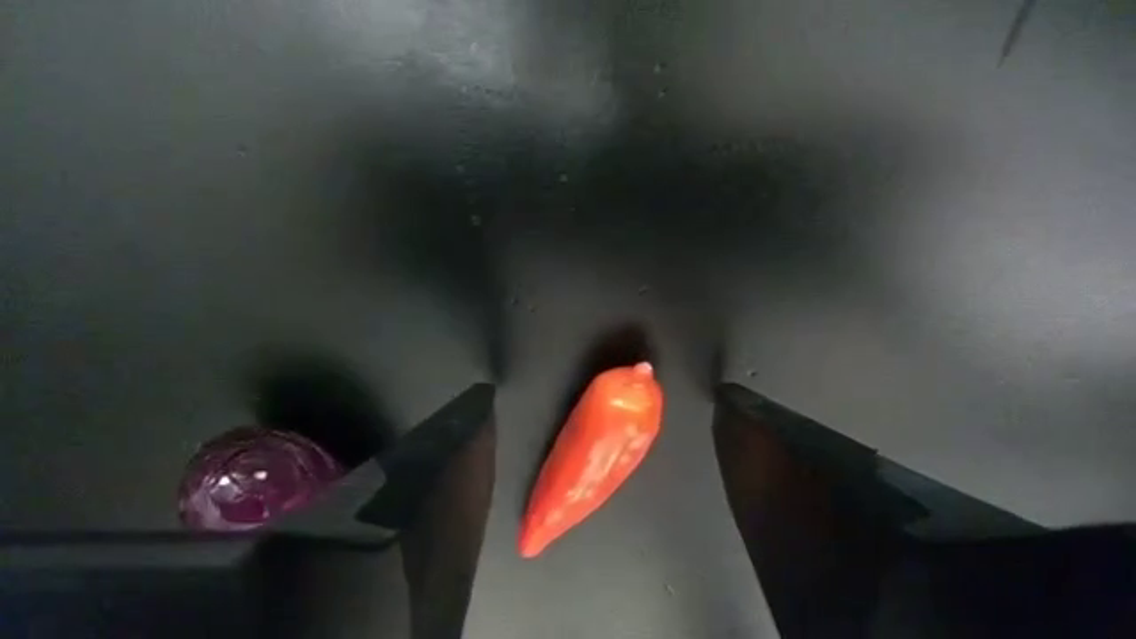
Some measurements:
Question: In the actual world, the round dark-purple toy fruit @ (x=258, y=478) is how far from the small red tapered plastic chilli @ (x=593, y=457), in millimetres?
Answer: I get 59 millimetres.

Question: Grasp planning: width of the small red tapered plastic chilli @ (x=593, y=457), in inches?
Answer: Roughly 0.6 inches.

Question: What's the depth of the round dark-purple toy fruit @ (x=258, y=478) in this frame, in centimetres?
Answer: Roughly 9.9 centimetres.

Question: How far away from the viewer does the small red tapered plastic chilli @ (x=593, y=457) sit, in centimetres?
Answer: It's about 10.4 centimetres away.

